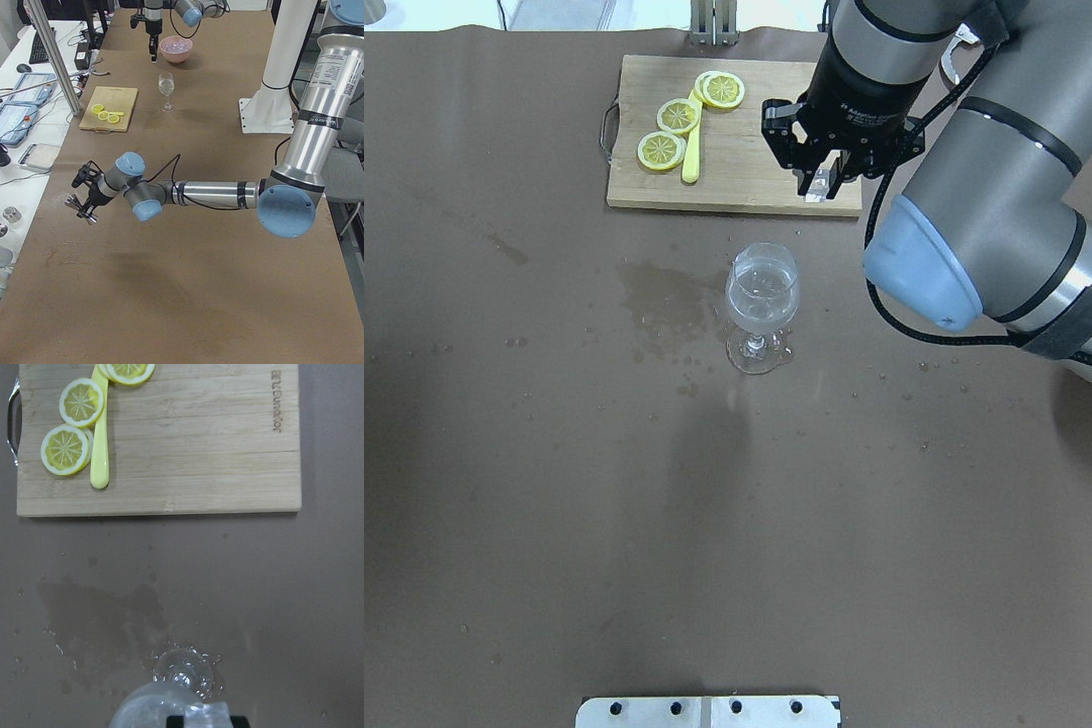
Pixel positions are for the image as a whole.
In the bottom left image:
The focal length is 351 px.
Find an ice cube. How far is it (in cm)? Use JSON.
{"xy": [207, 716], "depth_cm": 15.3}
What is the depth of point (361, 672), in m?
0.374
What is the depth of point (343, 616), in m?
0.379
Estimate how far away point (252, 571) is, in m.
0.395
